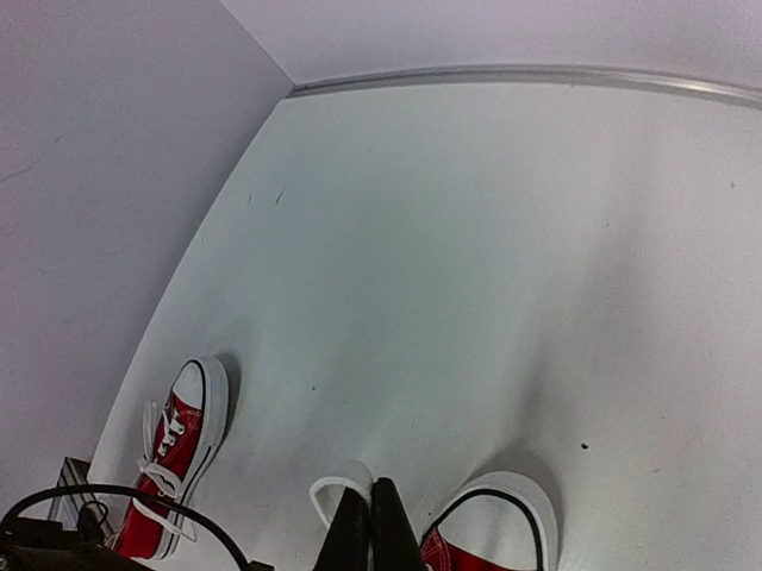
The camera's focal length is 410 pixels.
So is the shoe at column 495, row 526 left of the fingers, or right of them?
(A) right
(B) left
(A)

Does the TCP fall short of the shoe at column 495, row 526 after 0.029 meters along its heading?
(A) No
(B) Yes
(B)

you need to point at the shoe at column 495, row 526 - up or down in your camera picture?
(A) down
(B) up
(A)

